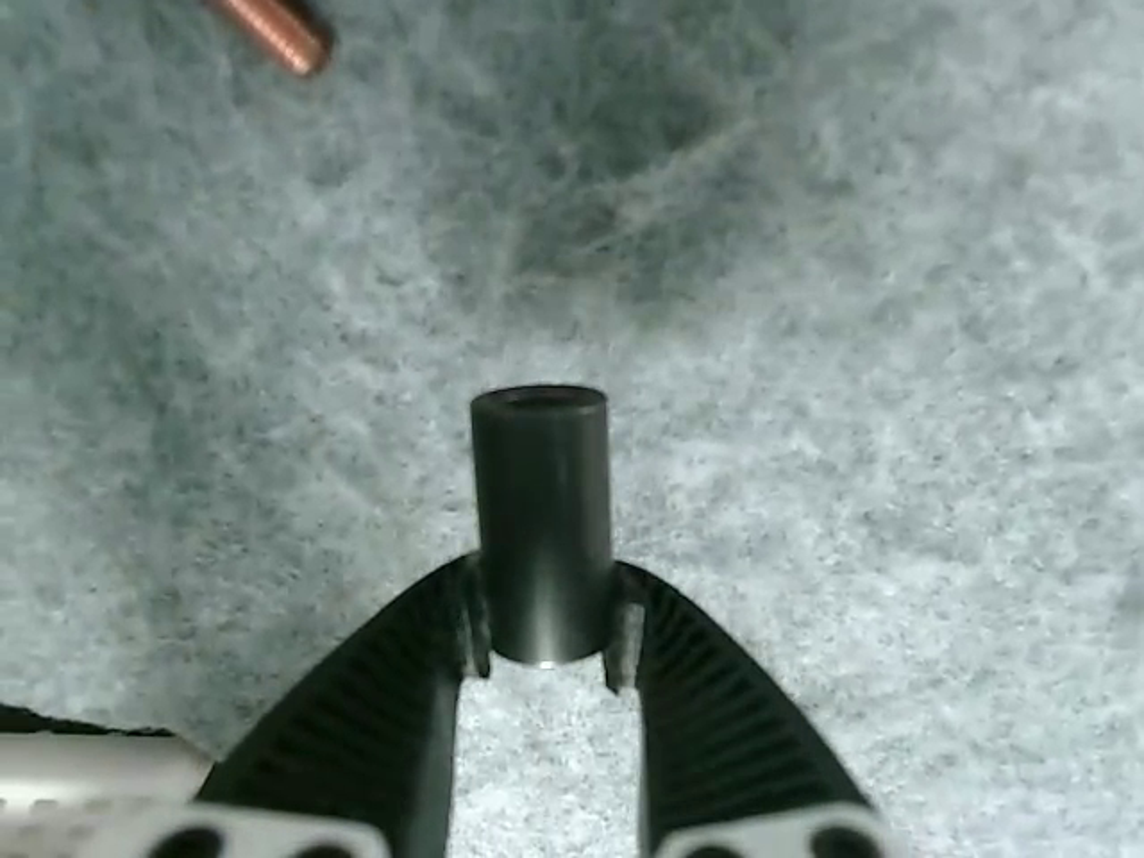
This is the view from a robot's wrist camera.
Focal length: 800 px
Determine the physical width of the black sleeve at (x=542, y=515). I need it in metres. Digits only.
0.018
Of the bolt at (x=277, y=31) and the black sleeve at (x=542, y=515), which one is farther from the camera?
bolt
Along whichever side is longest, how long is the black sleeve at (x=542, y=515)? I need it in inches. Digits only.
1.6
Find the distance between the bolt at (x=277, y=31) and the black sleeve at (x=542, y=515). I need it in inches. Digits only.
3.6
